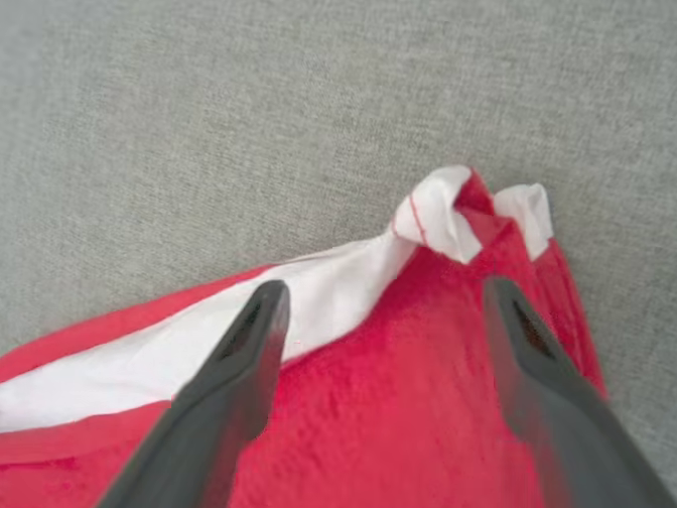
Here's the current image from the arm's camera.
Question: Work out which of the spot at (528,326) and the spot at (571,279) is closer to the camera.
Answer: The spot at (528,326)

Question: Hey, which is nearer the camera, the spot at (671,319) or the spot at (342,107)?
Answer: The spot at (671,319)

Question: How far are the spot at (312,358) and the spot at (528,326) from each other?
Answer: 9.0 cm

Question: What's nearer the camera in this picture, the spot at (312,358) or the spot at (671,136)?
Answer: The spot at (671,136)

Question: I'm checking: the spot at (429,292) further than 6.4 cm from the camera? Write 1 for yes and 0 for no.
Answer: 1

